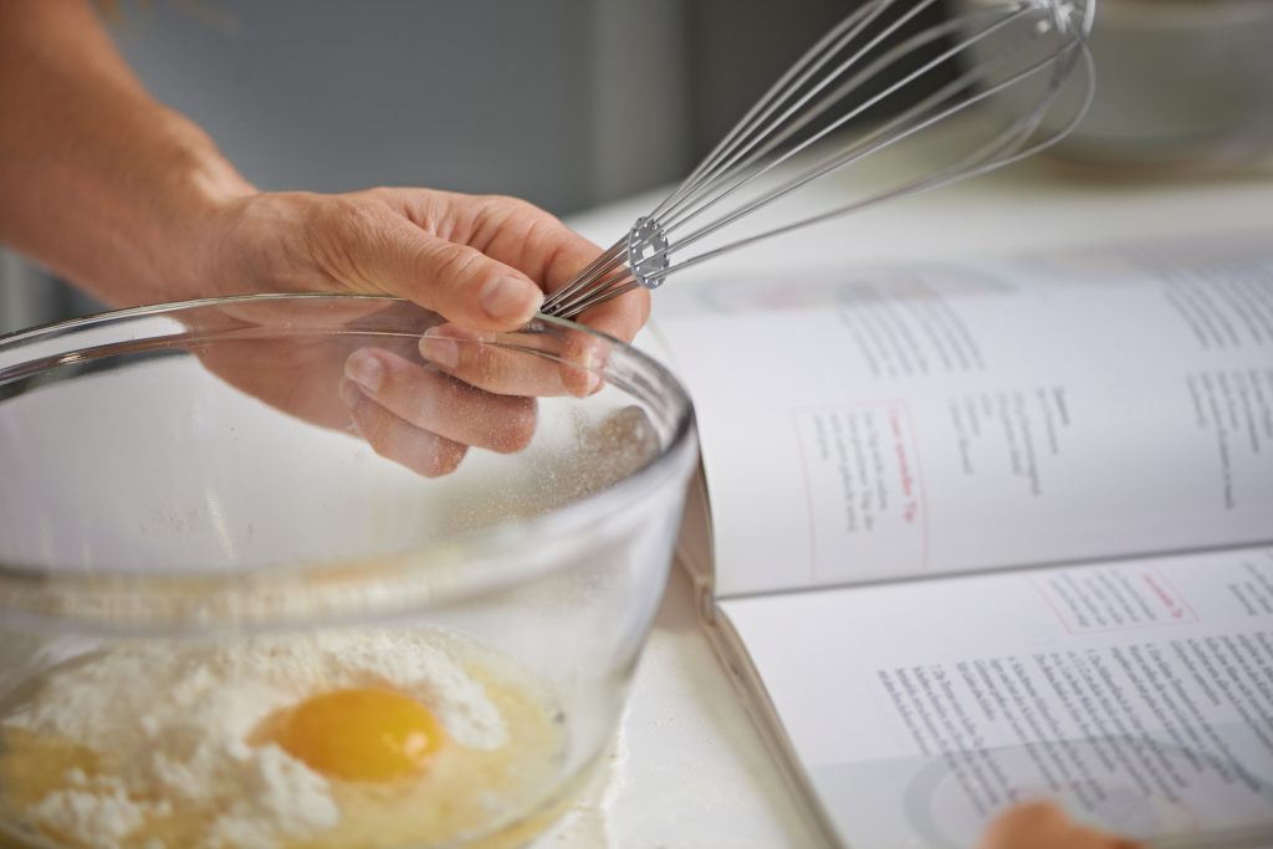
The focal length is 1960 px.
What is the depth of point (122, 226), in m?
0.705
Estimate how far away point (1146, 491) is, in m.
0.620
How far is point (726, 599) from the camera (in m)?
0.604
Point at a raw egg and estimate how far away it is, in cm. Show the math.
Location: (361, 735)
Edge pixels: (276, 732), (441, 737)
Span in pixels = sqrt((441 - 276)**2 + (737 - 732)**2) = 165 px
Real span ~ 4.0 cm
Distance = focal length * real span / span in pixels = 1960 * 4.0 / 165 = 47.5 cm
